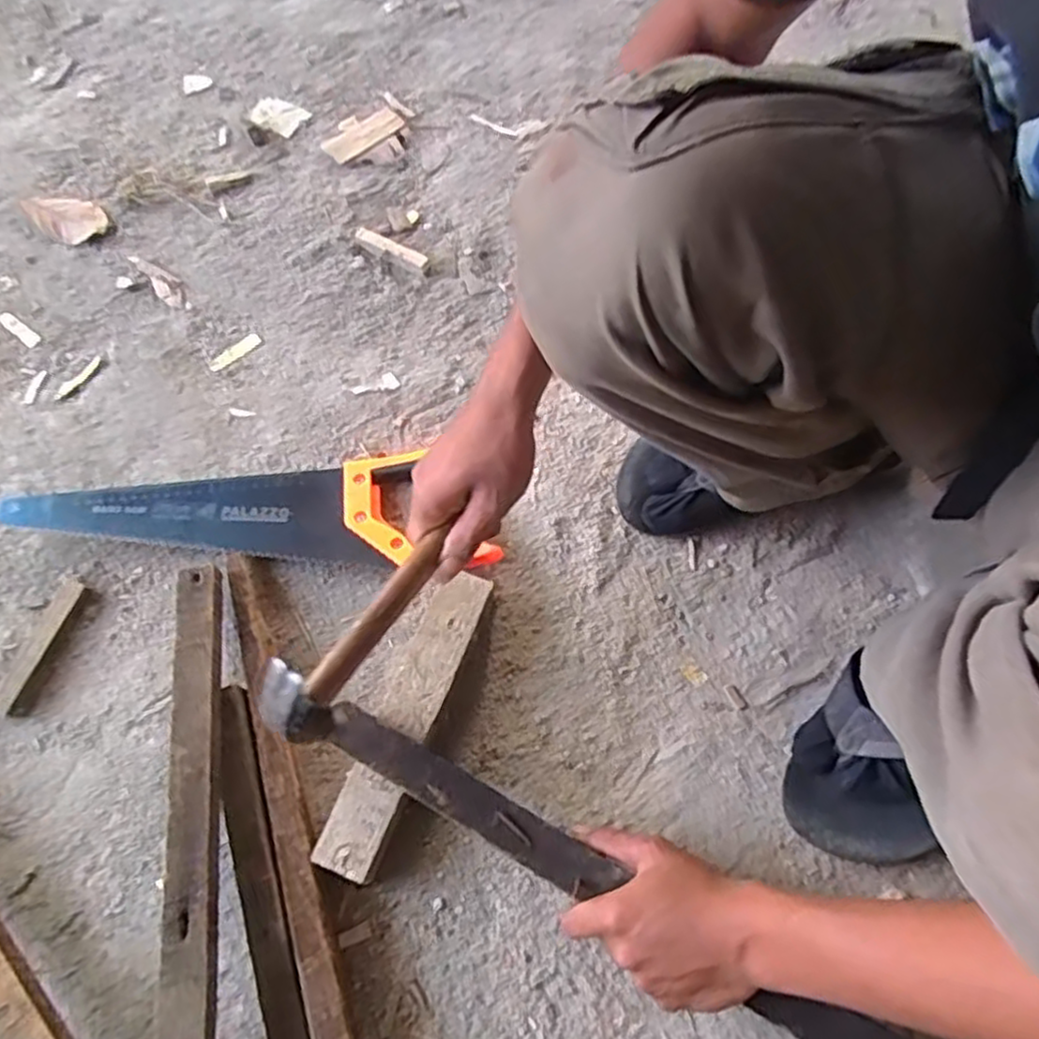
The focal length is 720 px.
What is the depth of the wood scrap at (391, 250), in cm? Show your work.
Endpoints: (354, 234), (428, 268)
Actual size ≈ 8.7 cm
Size in pixels = √((428 − 354)² + (268 − 234)²) = 81 px
Depth = focal length × actual size ÷ size in pixels = 720 × 8.7 ÷ 81 = 77.3 cm
